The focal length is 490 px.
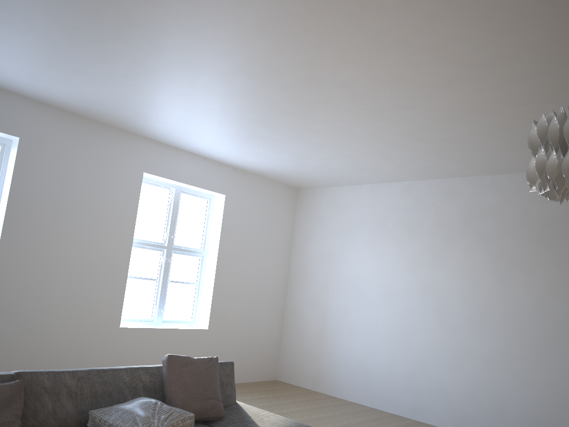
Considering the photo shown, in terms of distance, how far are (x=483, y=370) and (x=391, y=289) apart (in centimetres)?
138

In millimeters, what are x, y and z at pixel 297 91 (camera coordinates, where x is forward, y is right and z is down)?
(3764, 95, -991)

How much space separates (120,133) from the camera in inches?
209

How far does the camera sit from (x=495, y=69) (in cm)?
308

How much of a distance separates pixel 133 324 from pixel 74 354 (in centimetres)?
81

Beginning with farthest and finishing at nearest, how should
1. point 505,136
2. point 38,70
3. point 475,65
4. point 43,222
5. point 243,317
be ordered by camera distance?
point 243,317 → point 43,222 → point 505,136 → point 38,70 → point 475,65

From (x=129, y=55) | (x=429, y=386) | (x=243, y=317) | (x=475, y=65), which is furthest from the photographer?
(x=243, y=317)

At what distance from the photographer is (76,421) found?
2.56m

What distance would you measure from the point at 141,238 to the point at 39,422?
11.3 ft

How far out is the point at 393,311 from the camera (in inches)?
235

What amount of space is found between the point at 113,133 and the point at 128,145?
7.9 inches

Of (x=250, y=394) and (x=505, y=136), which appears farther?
(x=250, y=394)

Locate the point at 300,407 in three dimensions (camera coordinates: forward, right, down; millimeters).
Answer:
(5529, 184, 2092)

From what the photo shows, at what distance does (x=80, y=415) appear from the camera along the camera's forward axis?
259 cm

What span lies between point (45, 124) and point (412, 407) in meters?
4.92

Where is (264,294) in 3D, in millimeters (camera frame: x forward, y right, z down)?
(6863, -283, 1025)

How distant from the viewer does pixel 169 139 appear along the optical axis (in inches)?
216

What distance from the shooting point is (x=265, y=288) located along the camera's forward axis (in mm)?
6884

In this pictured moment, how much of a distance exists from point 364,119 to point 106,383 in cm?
284

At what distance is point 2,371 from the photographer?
14.6ft

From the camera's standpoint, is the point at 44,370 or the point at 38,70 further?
the point at 38,70

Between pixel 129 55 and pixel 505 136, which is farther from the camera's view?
pixel 505 136

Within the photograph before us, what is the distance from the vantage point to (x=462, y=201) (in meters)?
5.63
